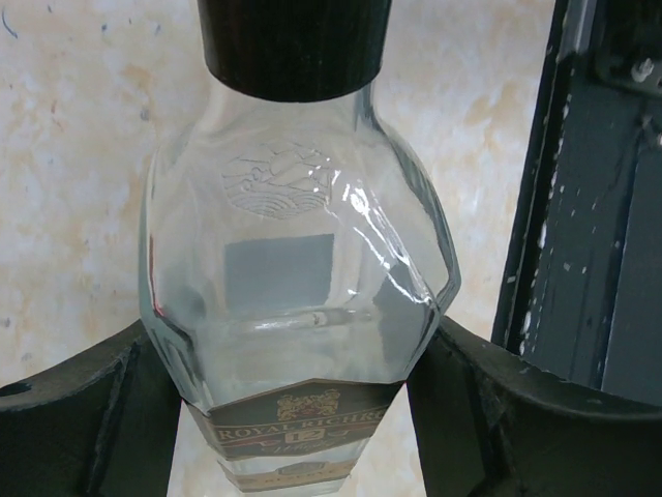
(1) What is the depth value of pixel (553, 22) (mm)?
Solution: It's 350 millimetres away.
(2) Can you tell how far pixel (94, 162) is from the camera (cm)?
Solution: Pixel (94, 162) sits about 27.3 centimetres away.
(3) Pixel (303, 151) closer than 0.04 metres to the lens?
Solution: No.
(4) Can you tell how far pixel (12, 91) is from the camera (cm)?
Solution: Its depth is about 26.5 centimetres.
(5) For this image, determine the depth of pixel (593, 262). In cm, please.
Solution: It's 33.7 centimetres away.
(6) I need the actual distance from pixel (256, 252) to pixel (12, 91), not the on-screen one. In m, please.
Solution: They're about 0.282 metres apart.
